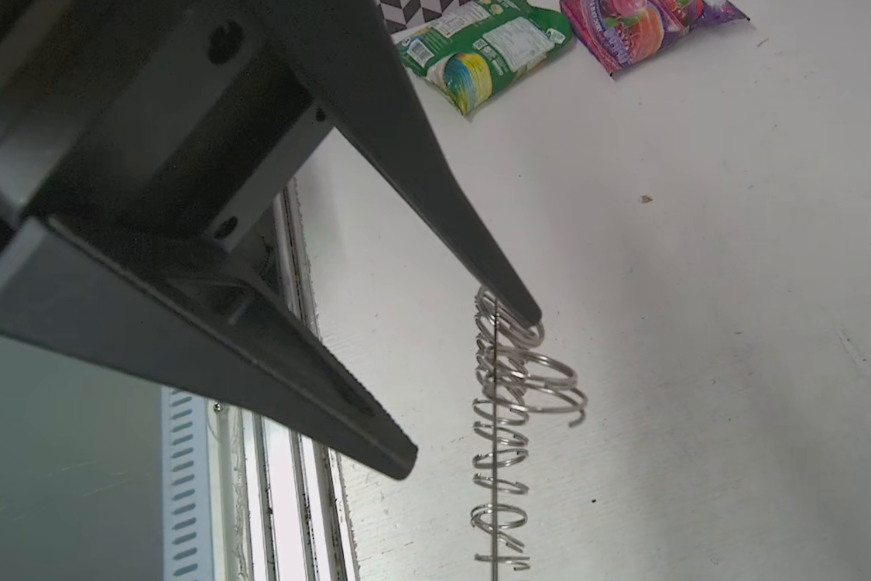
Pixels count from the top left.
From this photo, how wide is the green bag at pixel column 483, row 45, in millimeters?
151 mm

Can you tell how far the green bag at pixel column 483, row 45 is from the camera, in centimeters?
56.2 cm

